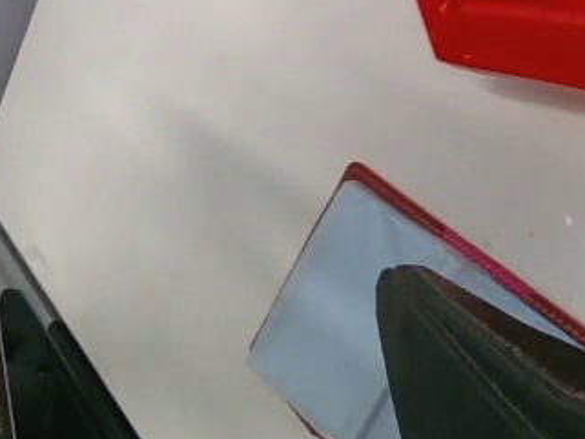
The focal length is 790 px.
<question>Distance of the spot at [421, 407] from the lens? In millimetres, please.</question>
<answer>approx. 125 millimetres</answer>
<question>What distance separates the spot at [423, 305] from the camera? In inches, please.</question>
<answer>approx. 4.9 inches</answer>
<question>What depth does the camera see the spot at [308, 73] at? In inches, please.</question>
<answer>approx. 14.9 inches</answer>
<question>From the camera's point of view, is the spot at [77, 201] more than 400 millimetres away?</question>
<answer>yes</answer>
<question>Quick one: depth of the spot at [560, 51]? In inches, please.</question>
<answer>approx. 9.7 inches</answer>
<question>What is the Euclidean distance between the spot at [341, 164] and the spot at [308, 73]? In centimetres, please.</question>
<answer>approx. 5.3 centimetres</answer>
